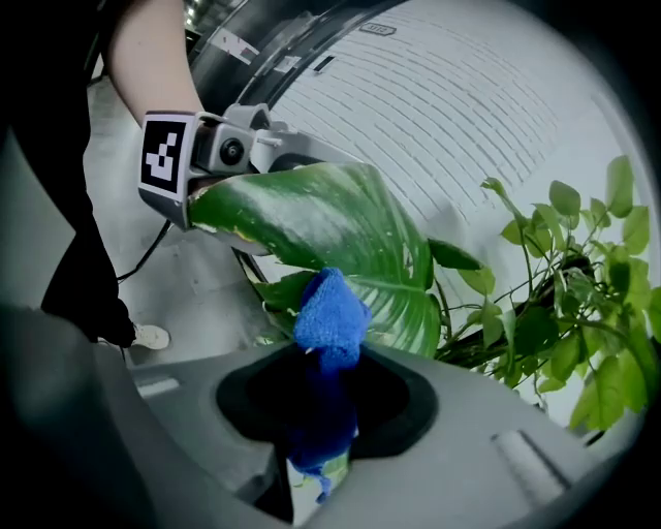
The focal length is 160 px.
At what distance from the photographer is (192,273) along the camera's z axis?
84.8cm

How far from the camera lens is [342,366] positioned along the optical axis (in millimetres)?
79

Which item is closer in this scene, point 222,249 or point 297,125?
point 297,125

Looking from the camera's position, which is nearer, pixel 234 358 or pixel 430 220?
pixel 234 358

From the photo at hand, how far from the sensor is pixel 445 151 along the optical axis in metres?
0.457

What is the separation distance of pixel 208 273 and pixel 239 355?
1.192 meters

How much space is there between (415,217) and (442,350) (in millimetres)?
486

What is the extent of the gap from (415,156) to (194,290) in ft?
4.598

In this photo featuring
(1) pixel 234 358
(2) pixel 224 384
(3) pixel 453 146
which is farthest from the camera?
(3) pixel 453 146

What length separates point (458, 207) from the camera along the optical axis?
0.484m

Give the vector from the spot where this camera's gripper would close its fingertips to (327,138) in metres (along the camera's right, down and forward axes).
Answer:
(-0.012, -0.695, 0.568)

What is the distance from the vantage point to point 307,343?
81mm

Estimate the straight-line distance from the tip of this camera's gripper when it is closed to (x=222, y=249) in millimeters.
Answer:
1336

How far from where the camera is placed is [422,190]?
535 mm

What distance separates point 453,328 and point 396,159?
0.762 metres

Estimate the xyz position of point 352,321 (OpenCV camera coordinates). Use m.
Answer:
(0.013, 0.035, 0.090)

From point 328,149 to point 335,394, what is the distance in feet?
0.567

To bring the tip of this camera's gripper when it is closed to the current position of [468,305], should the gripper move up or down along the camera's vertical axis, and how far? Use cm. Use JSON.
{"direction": "down", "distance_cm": 11.5}

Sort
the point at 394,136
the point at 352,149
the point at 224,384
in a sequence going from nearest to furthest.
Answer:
1. the point at 224,384
2. the point at 394,136
3. the point at 352,149

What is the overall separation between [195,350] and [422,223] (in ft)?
4.311

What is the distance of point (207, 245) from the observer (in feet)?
3.368

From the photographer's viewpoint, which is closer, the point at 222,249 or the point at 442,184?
the point at 442,184

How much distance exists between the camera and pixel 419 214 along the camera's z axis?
55.8cm

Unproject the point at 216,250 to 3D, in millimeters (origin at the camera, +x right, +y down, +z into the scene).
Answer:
(-907, -106, 1063)

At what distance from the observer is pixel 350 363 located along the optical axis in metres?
0.079

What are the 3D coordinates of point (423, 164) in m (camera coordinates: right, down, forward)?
(0.371, -0.399, 0.511)

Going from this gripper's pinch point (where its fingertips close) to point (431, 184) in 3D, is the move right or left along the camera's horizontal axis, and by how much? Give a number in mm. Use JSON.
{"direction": "right", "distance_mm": 399}
